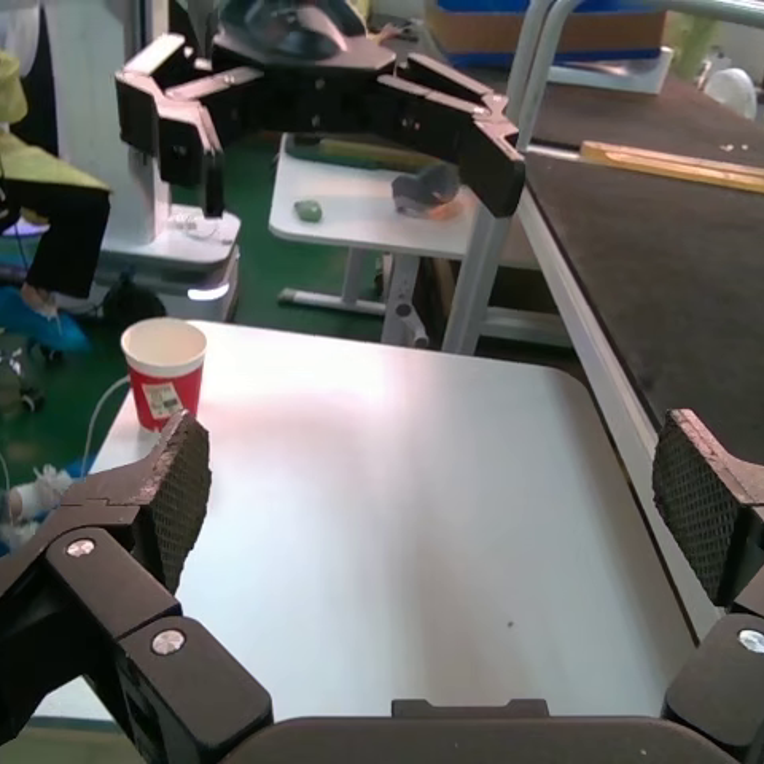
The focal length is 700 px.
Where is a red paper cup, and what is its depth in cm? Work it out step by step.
Location: (163, 370)
Endpoints: (130, 380), (203, 363)
Size in the image = √((203 − 130)² + (380 − 363)²) = 75 px
Physical size ≈ 7.7 cm
Distance from the camera = focal length × physical size ÷ size in the image = 700 × 7.7 ÷ 75 = 71.9 cm
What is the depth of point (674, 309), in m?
0.671
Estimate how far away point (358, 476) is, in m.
0.758
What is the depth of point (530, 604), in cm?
64.7
